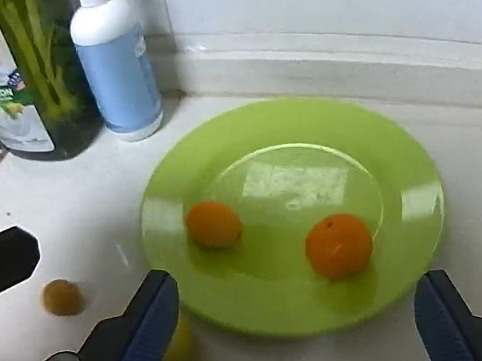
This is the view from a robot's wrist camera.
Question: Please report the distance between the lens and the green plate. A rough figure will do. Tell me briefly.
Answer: The depth is 14 inches.

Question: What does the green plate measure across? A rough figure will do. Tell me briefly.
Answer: 8 inches or so.

